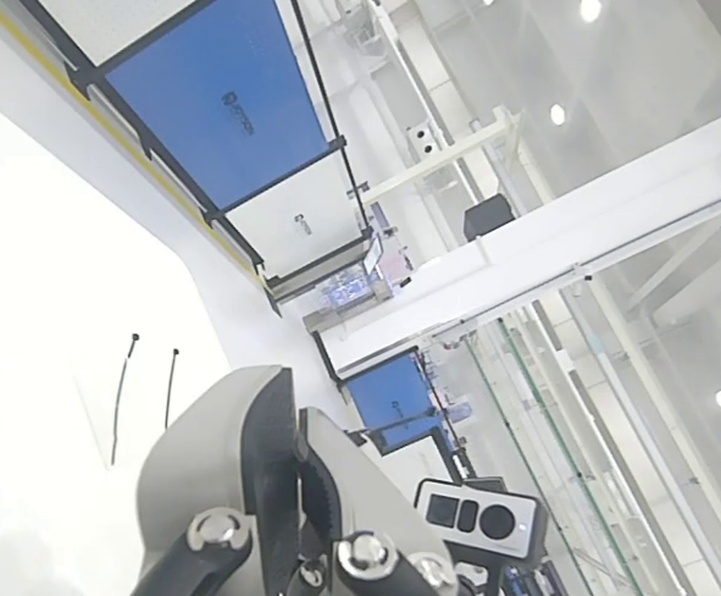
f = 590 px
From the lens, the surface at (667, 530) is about 5.08 metres away.
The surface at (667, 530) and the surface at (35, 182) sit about 5.99 metres from each other.
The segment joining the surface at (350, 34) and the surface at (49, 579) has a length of 6.15 metres.
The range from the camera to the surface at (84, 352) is 0.40 metres.
